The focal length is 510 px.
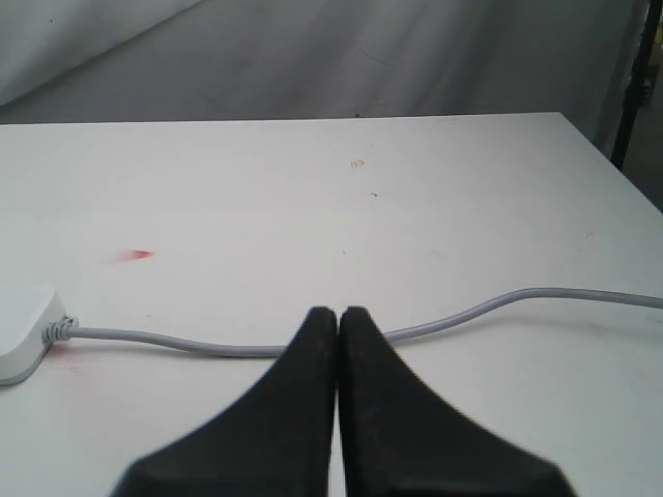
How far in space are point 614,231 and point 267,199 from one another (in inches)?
12.69

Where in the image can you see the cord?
(456,319)

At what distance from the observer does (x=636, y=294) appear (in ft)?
1.28

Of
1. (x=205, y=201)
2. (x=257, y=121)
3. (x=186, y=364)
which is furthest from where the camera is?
(x=257, y=121)

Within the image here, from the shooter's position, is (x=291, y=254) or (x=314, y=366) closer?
(x=314, y=366)

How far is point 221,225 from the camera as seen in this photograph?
1.553ft

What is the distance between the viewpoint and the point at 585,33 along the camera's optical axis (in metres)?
0.88

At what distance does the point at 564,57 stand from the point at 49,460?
94.3 centimetres

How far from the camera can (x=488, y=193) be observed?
516 millimetres

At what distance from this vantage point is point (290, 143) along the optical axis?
2.023 feet

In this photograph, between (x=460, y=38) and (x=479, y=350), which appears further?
(x=460, y=38)

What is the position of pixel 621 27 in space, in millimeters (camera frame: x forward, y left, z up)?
(873, -493, 338)

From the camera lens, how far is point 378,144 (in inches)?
24.09

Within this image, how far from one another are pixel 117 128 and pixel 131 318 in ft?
1.17

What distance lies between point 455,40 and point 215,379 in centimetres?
76.1

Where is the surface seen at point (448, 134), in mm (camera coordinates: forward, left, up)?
(632, -146, 115)

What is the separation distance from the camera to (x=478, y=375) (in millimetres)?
331

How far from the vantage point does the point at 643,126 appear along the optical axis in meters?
0.91
